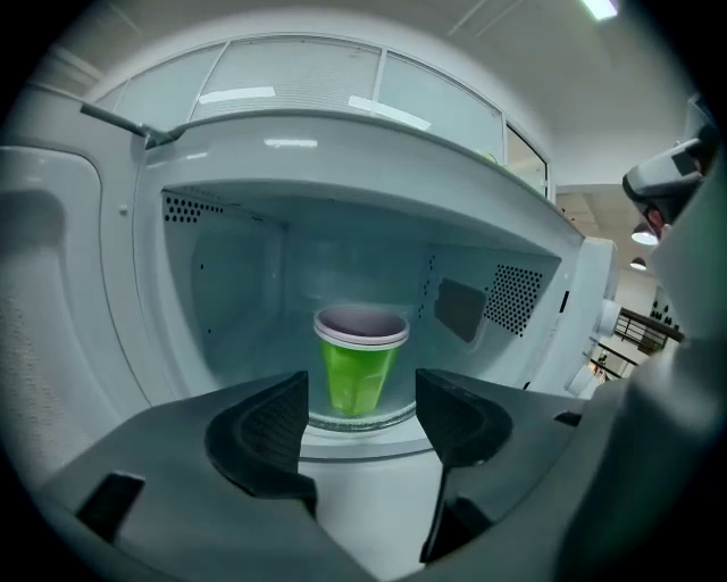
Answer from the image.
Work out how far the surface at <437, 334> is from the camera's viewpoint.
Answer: Roughly 10.9 inches from the viewpoint.
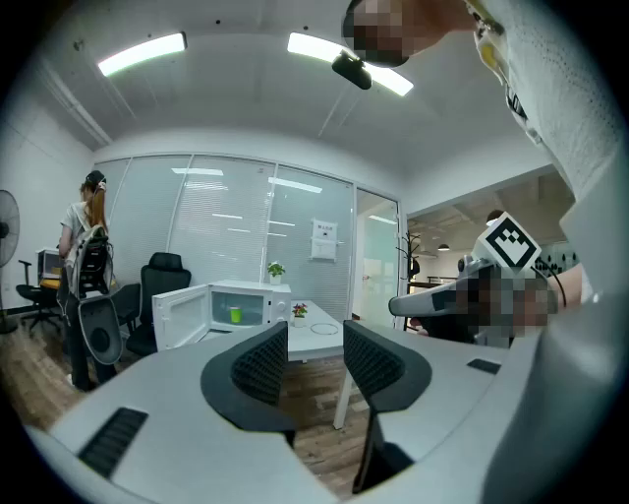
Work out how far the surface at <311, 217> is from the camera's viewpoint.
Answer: Roughly 71.9 inches from the viewpoint.
